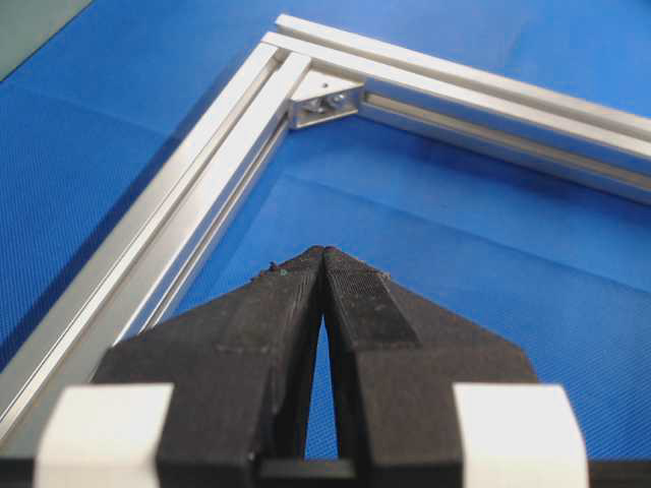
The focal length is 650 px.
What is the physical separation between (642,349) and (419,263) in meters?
0.093

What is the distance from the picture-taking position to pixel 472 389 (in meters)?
0.069

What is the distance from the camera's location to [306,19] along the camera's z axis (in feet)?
1.270

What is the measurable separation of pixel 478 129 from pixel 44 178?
0.670ft

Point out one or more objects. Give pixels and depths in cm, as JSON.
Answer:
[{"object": "corner bracket", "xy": [326, 102], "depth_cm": 32.0}]

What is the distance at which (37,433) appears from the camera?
0.642ft

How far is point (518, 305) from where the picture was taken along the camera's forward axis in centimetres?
26.3

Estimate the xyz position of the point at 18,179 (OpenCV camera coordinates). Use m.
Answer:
(-0.131, -0.027, 0.287)

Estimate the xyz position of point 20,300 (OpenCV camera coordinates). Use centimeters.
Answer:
(-11.2, 2.3, 24.8)

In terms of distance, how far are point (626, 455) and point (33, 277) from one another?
0.756 feet

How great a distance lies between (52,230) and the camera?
0.888 feet

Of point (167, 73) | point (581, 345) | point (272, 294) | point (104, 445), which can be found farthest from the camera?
point (167, 73)

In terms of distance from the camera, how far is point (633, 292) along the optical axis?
0.893 feet

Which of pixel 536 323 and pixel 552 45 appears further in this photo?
pixel 552 45

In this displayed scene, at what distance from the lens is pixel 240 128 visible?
28.8 cm

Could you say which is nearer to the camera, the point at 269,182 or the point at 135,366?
the point at 135,366

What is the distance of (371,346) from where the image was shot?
7.9 centimetres

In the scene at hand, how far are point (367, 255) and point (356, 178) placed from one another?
0.046 meters
